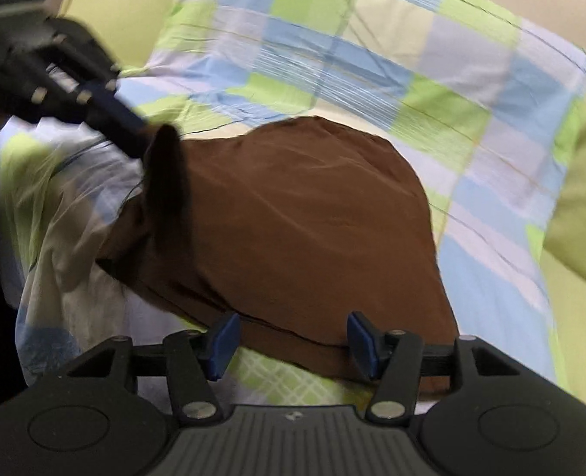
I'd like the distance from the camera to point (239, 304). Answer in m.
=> About 0.207 m
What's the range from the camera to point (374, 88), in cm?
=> About 59.3 cm
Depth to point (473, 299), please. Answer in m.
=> About 0.291 m
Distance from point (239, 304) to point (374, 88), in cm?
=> About 54.7 cm
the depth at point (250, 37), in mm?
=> About 645 mm
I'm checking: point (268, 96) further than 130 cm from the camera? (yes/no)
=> No
